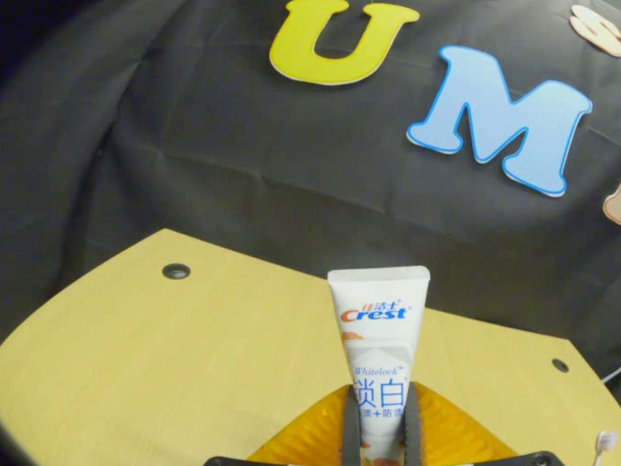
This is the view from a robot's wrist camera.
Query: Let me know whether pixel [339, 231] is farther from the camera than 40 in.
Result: Nope
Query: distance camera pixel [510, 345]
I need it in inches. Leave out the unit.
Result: 20.7
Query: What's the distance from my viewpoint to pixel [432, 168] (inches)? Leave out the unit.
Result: 21.5
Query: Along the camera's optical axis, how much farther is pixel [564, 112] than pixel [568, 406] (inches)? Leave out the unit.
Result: 4.4
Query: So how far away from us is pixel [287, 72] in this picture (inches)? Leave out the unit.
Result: 21.7
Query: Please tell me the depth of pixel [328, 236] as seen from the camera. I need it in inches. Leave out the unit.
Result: 25.4
